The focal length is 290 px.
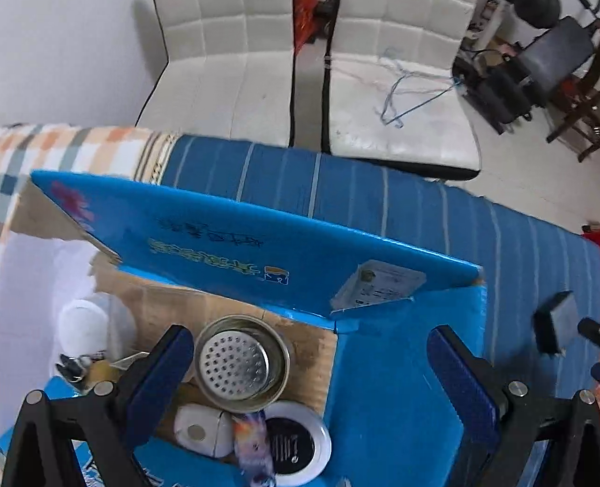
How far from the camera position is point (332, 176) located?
26.5 centimetres

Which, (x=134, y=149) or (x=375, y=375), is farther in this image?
(x=134, y=149)

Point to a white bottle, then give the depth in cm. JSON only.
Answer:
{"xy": [84, 323], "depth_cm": 17.8}

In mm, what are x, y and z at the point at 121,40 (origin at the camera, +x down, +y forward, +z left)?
(-641, 604, 573)

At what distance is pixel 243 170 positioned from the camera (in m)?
0.265

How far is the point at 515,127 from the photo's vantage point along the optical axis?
1.205m

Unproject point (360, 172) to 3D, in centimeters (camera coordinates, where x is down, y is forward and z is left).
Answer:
(-6.9, 26.8, -5.8)

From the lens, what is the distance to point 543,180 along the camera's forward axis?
112.6 cm

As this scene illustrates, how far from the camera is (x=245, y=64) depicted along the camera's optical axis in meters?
0.696

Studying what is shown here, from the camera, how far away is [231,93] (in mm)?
665

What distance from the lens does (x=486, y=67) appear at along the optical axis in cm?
114.3

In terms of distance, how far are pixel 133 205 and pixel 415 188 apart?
0.245 m

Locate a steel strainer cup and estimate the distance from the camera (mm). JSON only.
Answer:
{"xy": [239, 363], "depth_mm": 170}

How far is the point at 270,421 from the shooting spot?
7.16 inches

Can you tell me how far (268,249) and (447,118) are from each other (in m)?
0.734

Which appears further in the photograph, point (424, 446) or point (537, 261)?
point (537, 261)

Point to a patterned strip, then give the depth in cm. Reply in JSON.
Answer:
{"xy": [255, 454], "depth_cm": 16.1}

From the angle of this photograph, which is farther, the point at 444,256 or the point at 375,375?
the point at 375,375

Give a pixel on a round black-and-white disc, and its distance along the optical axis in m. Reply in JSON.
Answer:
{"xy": [295, 447], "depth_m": 0.173}

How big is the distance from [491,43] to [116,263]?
2.040m

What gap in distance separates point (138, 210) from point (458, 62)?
1.719 m

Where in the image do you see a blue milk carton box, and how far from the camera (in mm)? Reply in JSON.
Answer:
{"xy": [401, 394], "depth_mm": 156}
